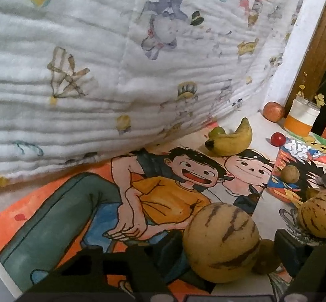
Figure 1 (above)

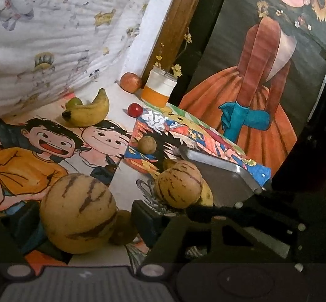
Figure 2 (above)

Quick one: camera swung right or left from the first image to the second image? Right
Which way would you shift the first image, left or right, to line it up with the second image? Left
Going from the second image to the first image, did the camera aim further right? No
